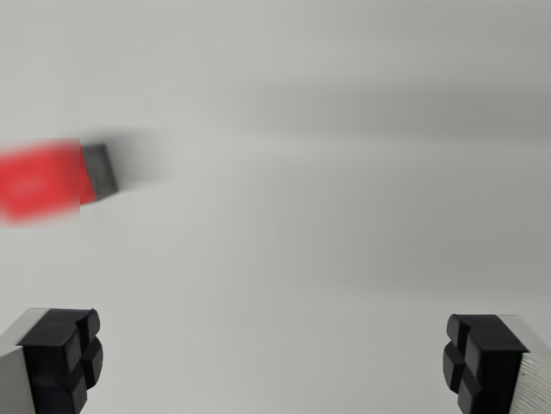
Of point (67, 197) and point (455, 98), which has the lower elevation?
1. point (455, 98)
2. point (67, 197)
1. point (455, 98)

